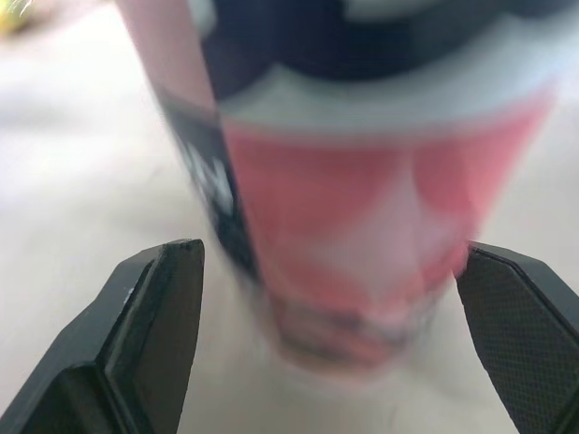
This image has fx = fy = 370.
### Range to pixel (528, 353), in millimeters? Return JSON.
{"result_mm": 68}

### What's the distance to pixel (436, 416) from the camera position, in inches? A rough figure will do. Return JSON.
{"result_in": 3}

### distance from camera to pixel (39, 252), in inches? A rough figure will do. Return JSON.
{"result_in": 6}

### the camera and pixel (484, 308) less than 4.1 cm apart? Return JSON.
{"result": false}

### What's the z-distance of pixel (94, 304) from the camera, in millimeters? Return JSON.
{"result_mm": 63}

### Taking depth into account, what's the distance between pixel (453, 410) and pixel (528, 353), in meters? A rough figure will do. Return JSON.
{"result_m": 0.03}

